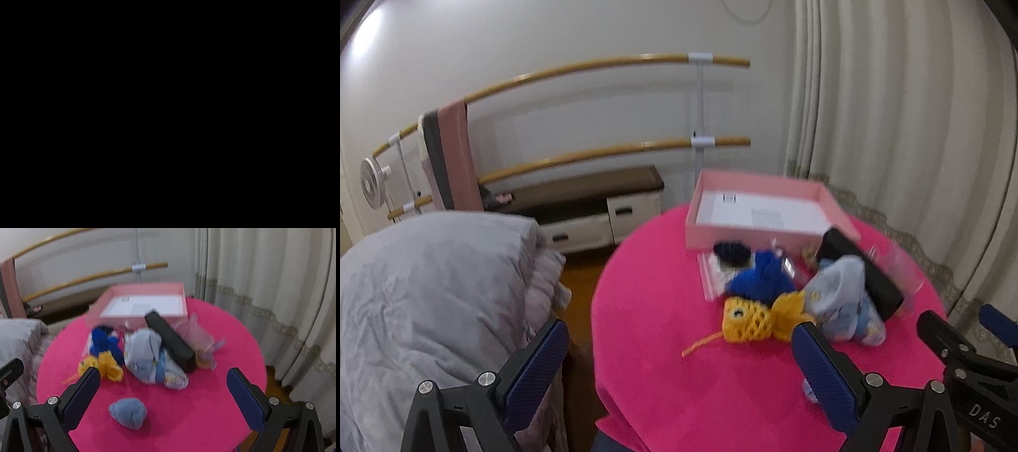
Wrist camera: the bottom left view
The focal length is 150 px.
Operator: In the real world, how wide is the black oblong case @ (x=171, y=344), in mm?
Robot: About 39 millimeters.
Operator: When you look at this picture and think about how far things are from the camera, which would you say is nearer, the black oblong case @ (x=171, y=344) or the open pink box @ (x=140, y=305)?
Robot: The nearer one is the black oblong case.
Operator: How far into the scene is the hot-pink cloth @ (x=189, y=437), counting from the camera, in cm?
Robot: Approximately 19.1 centimeters.
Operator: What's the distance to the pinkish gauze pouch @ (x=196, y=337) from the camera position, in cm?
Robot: Looks like 27.4 centimeters.
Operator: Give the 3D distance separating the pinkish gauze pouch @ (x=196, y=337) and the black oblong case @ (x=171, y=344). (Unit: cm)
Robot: Around 4.8 centimeters.
